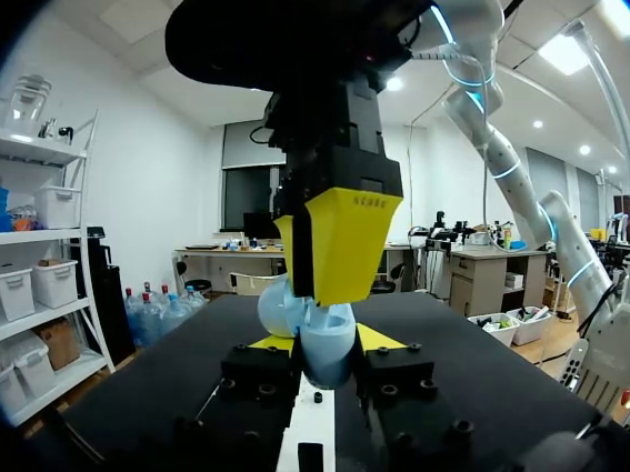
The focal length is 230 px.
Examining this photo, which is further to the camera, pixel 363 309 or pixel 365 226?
pixel 363 309

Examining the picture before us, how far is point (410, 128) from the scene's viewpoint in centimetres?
288.8

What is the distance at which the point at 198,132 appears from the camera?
2797 mm

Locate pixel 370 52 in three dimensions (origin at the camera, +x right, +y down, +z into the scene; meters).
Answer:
(0.021, -0.072, 0.069)

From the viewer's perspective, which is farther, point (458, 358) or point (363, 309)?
point (363, 309)

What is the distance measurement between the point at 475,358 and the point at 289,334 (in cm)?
37.2

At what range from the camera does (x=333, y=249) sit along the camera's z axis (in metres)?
0.07

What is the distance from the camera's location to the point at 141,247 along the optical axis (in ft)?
6.07

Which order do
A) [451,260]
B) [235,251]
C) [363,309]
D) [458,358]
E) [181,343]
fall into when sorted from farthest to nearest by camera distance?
[235,251] → [451,260] → [363,309] → [181,343] → [458,358]

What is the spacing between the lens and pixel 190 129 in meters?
2.59

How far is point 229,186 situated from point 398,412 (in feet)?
11.31

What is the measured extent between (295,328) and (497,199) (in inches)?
145.37

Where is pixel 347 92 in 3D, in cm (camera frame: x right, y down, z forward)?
(1.0, -4.9, 6.9)

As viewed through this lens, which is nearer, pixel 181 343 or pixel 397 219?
pixel 181 343

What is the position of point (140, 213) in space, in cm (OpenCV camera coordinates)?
(-173.3, -22.2, 184.1)

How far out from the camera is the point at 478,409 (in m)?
0.17

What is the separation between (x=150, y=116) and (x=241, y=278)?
200.5 centimetres

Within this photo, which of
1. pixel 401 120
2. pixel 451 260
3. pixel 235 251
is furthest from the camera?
pixel 401 120

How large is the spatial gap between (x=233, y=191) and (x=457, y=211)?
3.08 metres

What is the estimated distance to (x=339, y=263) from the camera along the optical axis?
0.07 m

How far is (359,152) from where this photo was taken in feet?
0.22

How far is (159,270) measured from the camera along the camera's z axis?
2112 mm

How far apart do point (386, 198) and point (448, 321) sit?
0.52 metres
